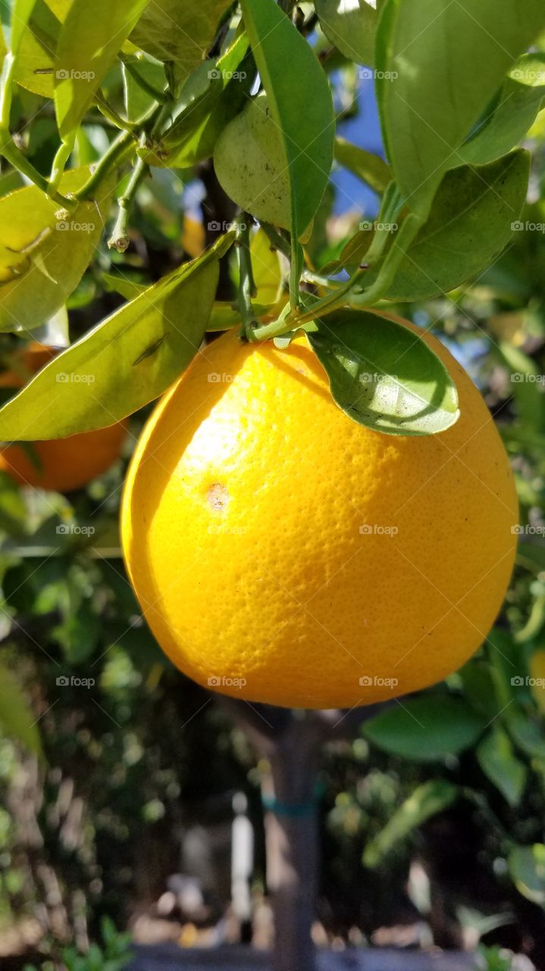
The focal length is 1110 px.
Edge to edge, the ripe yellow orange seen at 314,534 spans 8.7cm.
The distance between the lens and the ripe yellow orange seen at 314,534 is 23.9cm.
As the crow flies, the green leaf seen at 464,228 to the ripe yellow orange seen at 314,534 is 7.3cm.
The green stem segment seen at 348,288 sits 22.0cm from the camera.
